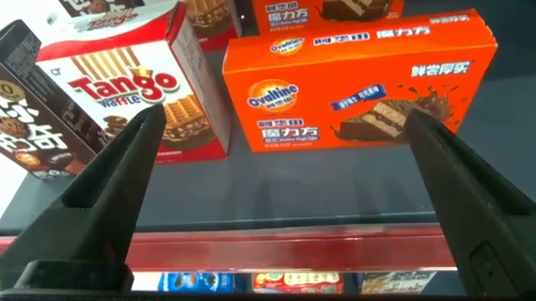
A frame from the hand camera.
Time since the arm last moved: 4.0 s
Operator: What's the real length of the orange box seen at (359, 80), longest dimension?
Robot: ~17 centimetres.
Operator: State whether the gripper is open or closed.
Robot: The gripper is open.
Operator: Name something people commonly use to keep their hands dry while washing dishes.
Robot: Rubber gloves
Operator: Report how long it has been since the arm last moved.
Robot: 4.0 s
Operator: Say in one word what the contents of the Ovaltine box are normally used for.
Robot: Eating
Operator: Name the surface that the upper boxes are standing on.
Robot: A dark shelf with a red front edge
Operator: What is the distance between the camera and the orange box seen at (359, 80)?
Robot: ~21 centimetres.
